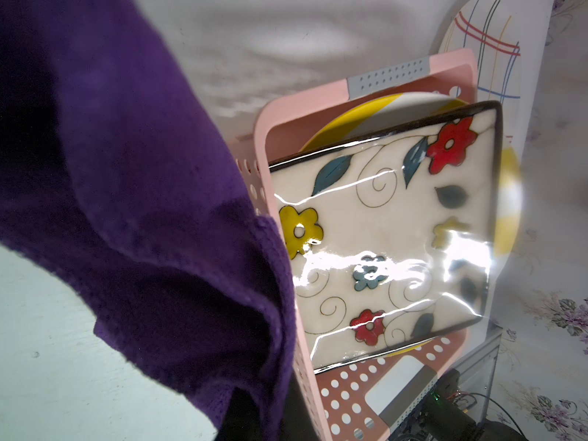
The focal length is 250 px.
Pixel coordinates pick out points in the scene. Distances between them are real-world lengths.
[INFO] distance between point [301, 313] and point [439, 120]: 18.1 centimetres
[INFO] point [505, 214] distance to camera: 25.1 centimetres
[INFO] point [291, 227] depth from viewpoint: 19.4 centimetres
[INFO] more distant: point [350, 374] or point [243, 59]: point [350, 374]
[INFO] point [415, 77] depth (from camera): 16.8 centimetres
[INFO] point [439, 120] depth from viewpoint: 19.8 centimetres
[INFO] point [350, 374] / point [243, 59] distance: 30.3 centimetres
[INFO] Euclidean point [415, 77]–point [505, 214]: 16.4 centimetres
